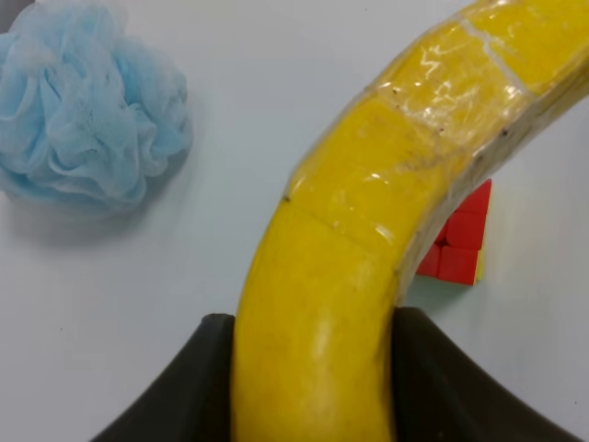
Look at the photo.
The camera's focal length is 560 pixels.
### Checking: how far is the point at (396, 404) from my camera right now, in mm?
113 millimetres

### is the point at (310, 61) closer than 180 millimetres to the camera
no

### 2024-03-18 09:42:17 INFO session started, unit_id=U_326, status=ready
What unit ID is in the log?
U_326

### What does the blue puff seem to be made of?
It seems to be made of soft plastic mesh netting.

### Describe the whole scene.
A large, curved yellow object with a shiny surface fills much of the view, with dark gripper fingers at the bottom edge. Behind it on a plain white surface are a fluffy light blue mesh puff at the upper left and a partly hidden cube with red squares on the right.

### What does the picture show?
A gripper is close to a long, curved, glossy yellow object above a white surface, with a light blue mesh puff and a red-faced cube nearby.

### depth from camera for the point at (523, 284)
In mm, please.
328 millimetres

